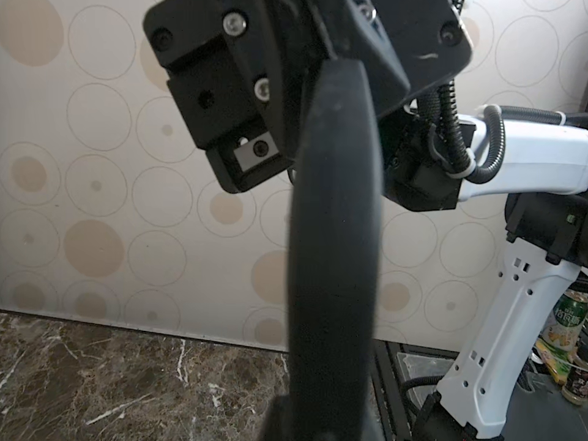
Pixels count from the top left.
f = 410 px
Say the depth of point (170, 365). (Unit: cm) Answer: 67.1
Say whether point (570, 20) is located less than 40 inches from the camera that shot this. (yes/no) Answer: Yes
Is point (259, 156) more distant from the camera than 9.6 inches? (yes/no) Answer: No
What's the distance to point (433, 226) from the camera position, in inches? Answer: 29.3
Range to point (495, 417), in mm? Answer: 428
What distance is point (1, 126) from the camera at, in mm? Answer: 690
